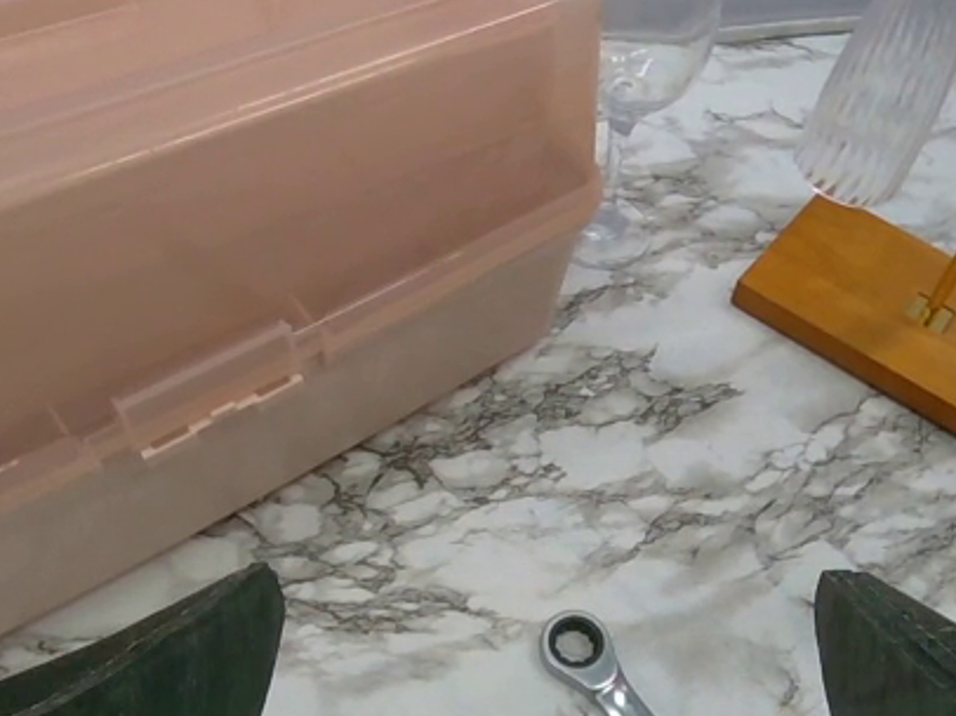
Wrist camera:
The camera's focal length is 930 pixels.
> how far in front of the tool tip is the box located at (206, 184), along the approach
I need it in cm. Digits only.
18.8
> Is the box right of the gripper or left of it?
left
